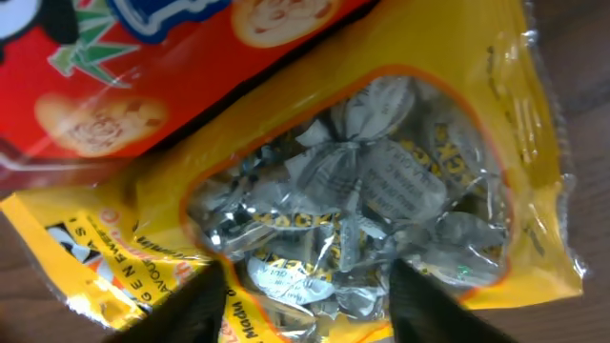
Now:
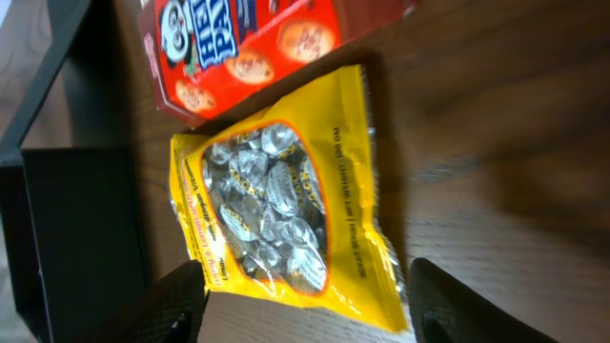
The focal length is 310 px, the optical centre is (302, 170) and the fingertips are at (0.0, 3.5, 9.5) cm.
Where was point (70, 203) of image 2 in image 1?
out of view
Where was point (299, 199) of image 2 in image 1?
[446, 184]
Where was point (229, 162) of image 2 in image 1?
[248, 209]
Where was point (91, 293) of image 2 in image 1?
out of view
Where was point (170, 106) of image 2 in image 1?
[23, 169]
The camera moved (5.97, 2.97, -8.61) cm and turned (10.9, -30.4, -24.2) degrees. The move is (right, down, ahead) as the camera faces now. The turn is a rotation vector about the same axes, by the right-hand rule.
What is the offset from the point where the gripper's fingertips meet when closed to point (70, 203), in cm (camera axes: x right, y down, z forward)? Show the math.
Same point in image 1: out of view, so can't triangulate
Depth by eye: about 26.0 cm
Right of the camera: about -19.7 cm
Down from the camera: about 2.8 cm
Offset = (right, down, depth) - fingertips = (-19.7, 2.8, 26.0) - (0.0, 3.5, 9.5) = (-19.7, -0.7, 16.5) cm
Between the fingers? no
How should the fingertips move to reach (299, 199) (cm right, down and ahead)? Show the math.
Same point in image 1: (446, 184)
Lens distortion: small
With the camera's turn undone = (446, 184) rotated by (-10.9, 30.4, 24.2) degrees = (711, 418)
Disparity in x = 711 - 299 = 412 px
Pixels from centre = 711 - 302 = 409 px
Depth = (focal length * move right - pixels from centre * move ahead) / disparity = (310 * 5.97 - 409 * (-8.61)) / 412 = (1850.7 - (-3521.49)) / 412 = 5372.19 / 412 = 13.0 cm
Right of the camera = (x - centre x) * depth / focal length = (299 - 302) * 13.0 / 310 = -0.1 cm
Down from the camera = (y - centre y) * depth / focal length = (199 - 170) * 13.0 / 310 = 1.2 cm
Offset = (right, down, depth) - fingertips = (-0.1, 1.2, 13.0) - (0.0, 3.5, 9.5) = (-0.1, -2.3, 3.5) cm
Between the fingers? no
